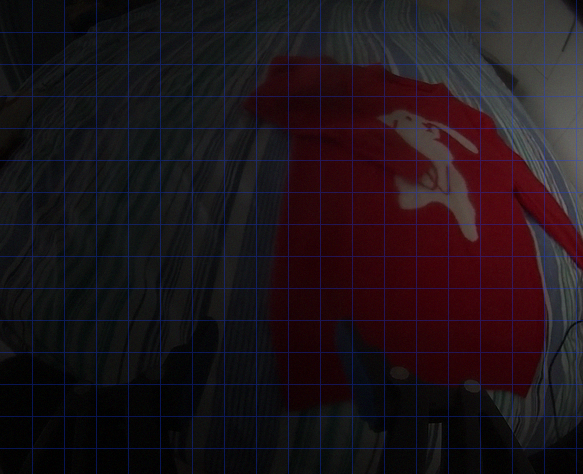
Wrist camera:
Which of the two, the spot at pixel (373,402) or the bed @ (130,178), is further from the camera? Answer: The bed @ (130,178).
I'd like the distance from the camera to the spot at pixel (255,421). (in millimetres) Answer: 145 millimetres.
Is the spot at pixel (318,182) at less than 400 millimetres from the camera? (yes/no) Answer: Yes.
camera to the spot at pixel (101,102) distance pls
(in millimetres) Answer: 303 millimetres.
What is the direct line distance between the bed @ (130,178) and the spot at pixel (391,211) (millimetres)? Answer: 265 millimetres.
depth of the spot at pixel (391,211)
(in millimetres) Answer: 239 millimetres.
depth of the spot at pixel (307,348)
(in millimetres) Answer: 174 millimetres.
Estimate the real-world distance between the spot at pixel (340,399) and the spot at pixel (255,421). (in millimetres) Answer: 63 millimetres.
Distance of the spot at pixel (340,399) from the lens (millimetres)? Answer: 158 millimetres.
